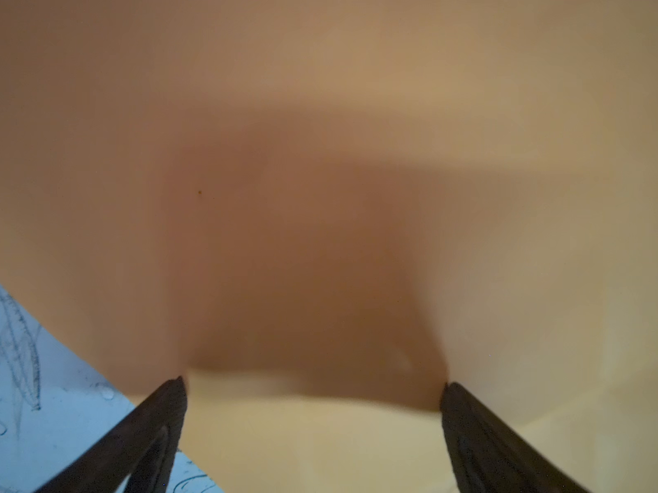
The 3D distance between the point at <526, 390> and the point at <544, 312> comes to 2.8 cm.
The camera is separated from the point at <10, 275> by 8.5 cm.
From where the picture was taken, the point at <503, 73> is about 7.2 cm away.
Between the point at <526, 390> and the point at <327, 80>, the one more in the foreground is the point at <327, 80>.
The direct distance between the point at <395, 22> and the point at <327, 80> works out to 2.0 cm.
Depth comparison of the point at <544, 312> and the point at <395, 22>: the farther is the point at <544, 312>.
